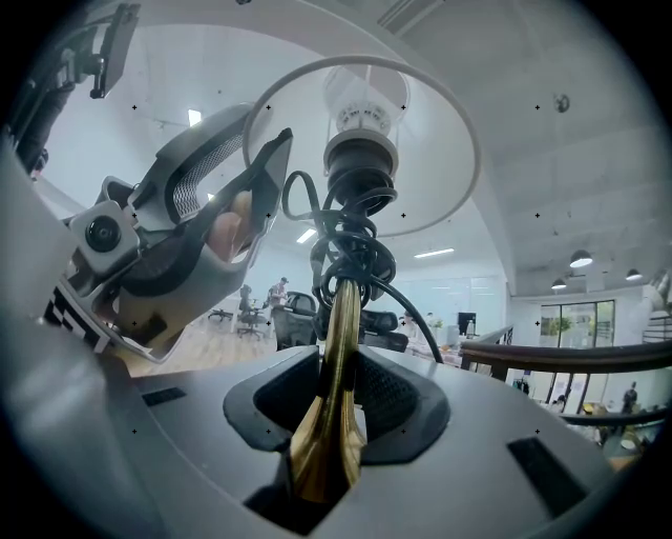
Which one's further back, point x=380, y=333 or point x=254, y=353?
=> point x=254, y=353
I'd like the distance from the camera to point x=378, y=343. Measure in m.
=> approx. 1.099 metres
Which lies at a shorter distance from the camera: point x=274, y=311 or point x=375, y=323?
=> point x=375, y=323
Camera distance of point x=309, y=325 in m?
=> approx. 1.167 metres
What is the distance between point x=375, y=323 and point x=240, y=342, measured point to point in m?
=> approx. 2.927 metres
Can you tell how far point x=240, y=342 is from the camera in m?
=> approx. 2.682 metres
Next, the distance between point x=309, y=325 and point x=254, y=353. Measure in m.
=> approx. 2.022 metres
